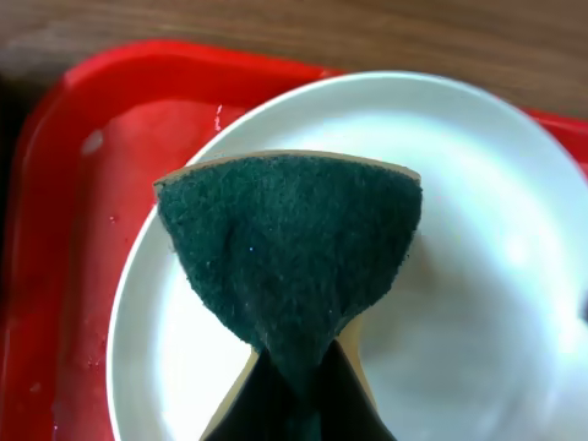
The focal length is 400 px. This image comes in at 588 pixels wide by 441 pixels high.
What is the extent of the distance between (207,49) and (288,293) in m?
0.105

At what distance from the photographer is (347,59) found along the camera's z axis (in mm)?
178

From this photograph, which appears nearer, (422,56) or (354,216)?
(354,216)

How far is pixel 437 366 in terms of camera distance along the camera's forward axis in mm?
174

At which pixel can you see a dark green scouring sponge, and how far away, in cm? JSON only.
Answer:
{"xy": [293, 245], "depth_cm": 7.7}

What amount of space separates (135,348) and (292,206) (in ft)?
0.324

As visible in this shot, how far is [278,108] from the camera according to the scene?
5.63 inches

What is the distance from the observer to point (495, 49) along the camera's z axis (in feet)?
0.659

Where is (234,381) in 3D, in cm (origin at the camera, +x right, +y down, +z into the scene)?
(-2.3, 6.2, 15.3)

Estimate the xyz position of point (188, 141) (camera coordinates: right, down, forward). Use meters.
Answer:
(-0.040, -0.030, 0.153)

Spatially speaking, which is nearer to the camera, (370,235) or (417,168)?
(370,235)

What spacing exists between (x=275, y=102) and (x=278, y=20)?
53 millimetres

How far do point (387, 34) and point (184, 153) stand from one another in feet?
0.360

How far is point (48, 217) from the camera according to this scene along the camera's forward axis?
134 mm

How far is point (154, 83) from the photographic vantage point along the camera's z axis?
145 millimetres

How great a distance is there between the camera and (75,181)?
142 mm

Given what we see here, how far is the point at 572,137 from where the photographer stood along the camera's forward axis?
7.40 inches

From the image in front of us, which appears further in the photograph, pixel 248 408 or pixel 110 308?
pixel 110 308
